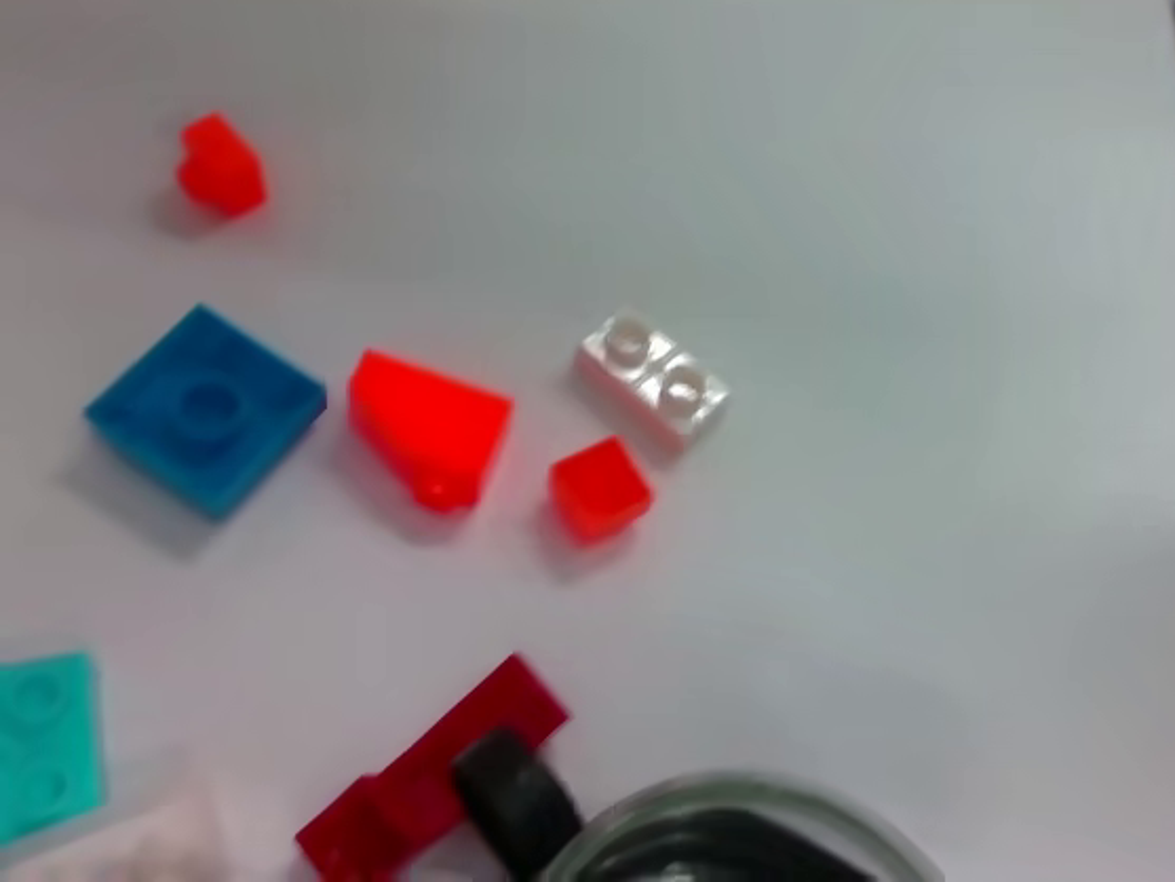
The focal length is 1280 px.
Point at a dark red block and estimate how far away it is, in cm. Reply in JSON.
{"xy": [433, 779], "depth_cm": 22.3}
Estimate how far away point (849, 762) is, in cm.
24.7
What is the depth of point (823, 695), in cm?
25.3
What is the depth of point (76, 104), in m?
0.29
